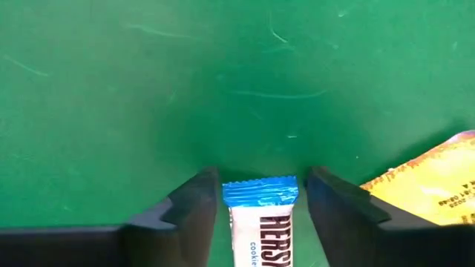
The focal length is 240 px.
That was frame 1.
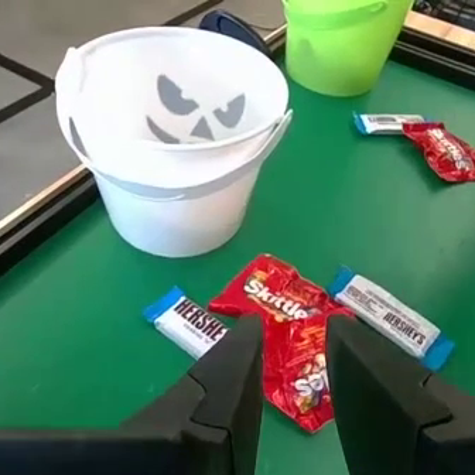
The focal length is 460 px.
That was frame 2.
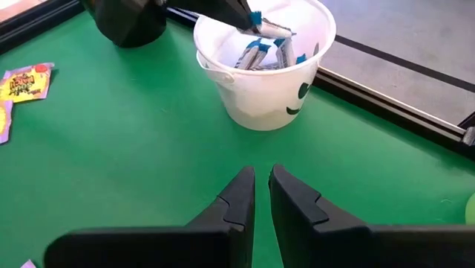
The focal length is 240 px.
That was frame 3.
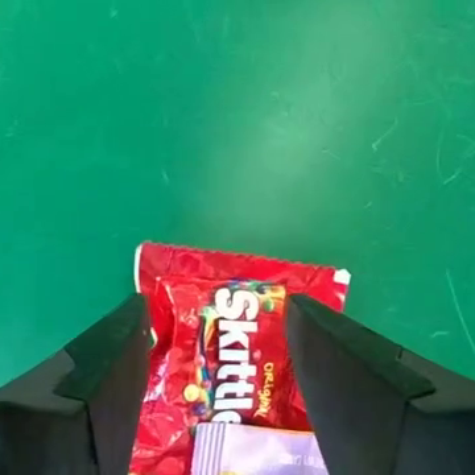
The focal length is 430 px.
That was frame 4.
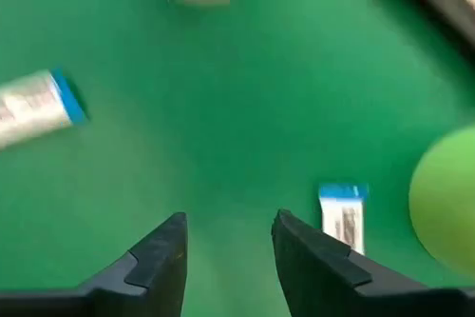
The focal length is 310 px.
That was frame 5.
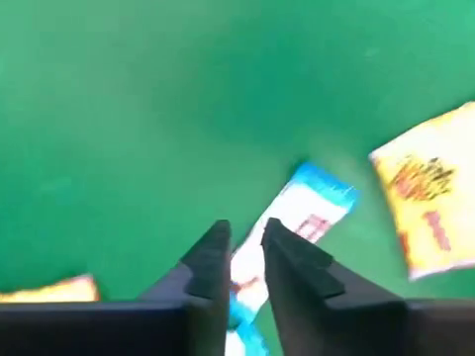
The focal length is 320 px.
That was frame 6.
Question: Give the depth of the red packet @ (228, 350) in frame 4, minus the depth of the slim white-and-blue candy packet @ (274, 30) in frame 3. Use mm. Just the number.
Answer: -104

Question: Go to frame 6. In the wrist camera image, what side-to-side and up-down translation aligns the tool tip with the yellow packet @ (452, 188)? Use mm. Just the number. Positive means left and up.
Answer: (-90, 3)

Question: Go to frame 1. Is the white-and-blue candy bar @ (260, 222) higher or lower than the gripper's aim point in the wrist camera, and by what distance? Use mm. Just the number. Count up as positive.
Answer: -12

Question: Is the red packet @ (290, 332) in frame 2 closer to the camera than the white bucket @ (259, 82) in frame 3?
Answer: No

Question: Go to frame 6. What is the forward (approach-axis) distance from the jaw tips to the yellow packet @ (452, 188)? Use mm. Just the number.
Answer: 32

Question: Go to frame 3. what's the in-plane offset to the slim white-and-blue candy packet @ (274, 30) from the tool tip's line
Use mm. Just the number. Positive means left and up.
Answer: (-22, 69)

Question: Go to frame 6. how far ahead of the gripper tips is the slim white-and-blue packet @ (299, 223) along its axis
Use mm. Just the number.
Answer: 38

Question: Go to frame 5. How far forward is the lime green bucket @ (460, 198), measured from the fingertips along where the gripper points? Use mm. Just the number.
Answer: 73

